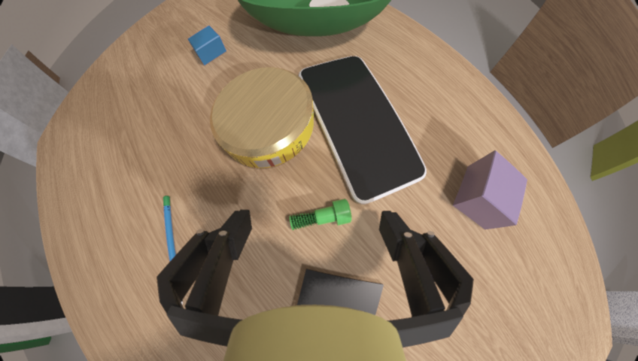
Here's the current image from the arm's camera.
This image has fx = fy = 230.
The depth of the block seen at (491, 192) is 133 millimeters.
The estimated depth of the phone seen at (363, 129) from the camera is 185 millimeters.
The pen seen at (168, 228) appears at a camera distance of 166 millimeters.
